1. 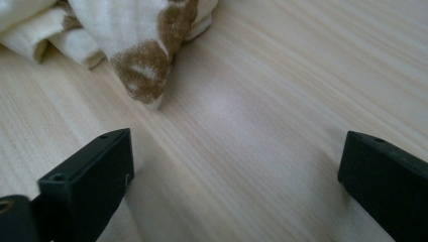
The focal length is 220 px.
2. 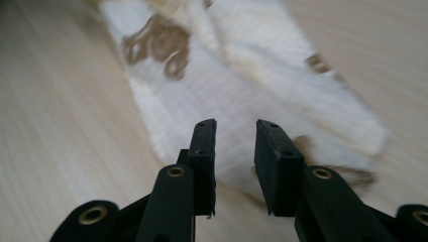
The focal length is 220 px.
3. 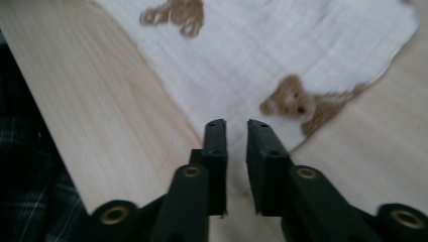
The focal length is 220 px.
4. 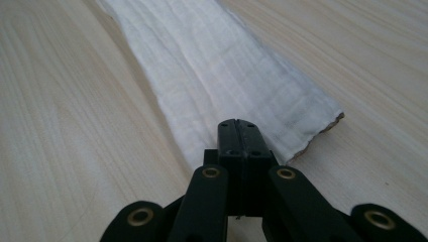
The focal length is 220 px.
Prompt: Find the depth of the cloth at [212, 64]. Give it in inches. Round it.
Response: 5 in.

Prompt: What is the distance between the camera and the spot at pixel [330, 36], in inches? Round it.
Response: 6 in.

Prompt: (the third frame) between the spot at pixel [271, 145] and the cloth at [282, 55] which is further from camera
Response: The cloth at [282, 55].

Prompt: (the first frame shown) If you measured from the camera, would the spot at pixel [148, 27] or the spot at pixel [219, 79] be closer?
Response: The spot at pixel [148, 27].

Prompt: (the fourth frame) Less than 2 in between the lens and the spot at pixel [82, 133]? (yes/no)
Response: No.

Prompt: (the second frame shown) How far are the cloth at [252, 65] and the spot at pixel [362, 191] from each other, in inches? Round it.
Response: 5 in.

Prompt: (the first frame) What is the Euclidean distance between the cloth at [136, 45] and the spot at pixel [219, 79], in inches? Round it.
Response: 2 in.

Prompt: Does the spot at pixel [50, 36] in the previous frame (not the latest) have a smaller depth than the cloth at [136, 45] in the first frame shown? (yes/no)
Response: No.

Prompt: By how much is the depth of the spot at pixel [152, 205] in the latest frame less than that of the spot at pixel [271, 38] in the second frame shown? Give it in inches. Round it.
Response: 6 in.

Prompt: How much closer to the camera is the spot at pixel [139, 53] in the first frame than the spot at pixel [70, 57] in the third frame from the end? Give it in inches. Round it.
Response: 5 in.

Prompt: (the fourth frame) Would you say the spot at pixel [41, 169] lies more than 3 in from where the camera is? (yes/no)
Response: Yes.

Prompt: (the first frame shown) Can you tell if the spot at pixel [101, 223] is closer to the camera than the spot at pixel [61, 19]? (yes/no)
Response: Yes.

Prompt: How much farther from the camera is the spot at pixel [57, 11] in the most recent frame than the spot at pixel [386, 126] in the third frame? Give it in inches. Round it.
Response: 2 in.

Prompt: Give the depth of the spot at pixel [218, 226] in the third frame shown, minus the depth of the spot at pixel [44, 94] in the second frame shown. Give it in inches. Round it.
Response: -3 in.

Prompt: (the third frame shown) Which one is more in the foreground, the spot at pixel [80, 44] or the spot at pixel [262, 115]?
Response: The spot at pixel [262, 115].

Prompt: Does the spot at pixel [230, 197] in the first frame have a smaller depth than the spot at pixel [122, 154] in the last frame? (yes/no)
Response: Yes.

